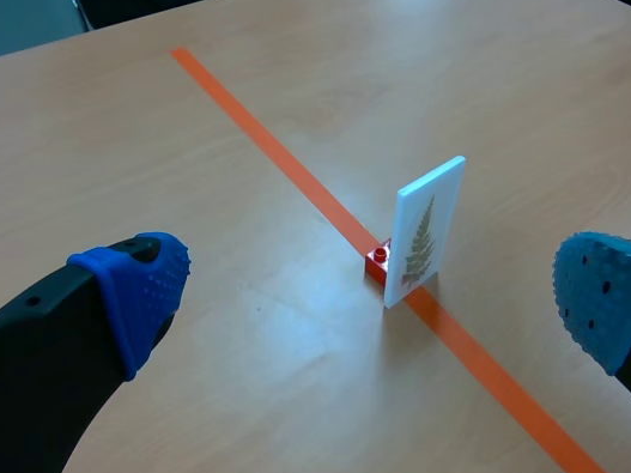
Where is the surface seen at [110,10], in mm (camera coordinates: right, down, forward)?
(-365, -405, 845)

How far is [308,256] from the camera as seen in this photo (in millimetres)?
372

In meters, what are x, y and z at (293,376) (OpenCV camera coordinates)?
(-0.014, 0.093, 0.313)

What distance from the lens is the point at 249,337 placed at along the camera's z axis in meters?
0.331

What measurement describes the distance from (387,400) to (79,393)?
0.827 feet

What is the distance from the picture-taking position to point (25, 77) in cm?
51.1

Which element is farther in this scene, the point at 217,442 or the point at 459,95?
the point at 459,95

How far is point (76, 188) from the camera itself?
16.30 inches

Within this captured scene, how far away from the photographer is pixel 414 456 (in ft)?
0.928

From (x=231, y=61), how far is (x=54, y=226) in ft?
0.871

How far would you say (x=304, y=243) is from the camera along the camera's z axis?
0.380 metres

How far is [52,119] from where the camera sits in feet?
1.543

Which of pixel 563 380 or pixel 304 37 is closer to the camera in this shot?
pixel 563 380

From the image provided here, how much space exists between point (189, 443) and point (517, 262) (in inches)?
10.75

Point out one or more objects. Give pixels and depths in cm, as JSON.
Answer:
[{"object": "small red plastic brick", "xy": [377, 260], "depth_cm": 35.2}, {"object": "fern card", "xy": [429, 229], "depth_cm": 30.3}]

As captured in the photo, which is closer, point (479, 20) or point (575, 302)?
point (575, 302)

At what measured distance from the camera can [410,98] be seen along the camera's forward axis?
0.497 metres

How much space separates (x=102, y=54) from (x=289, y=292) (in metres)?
0.382
